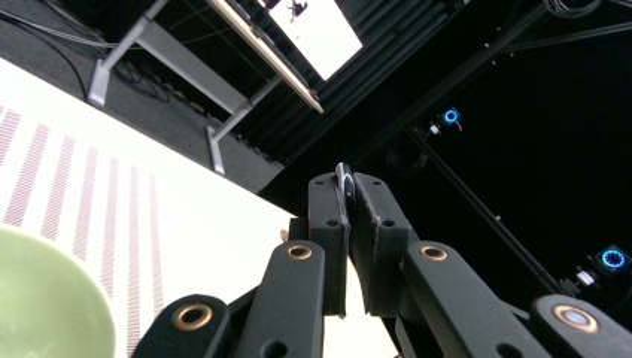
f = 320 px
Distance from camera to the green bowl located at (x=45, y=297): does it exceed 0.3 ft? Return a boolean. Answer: True
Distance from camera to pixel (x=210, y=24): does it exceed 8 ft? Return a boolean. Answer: False
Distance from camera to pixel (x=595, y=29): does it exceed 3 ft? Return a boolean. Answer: True
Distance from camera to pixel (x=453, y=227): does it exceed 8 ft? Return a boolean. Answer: False
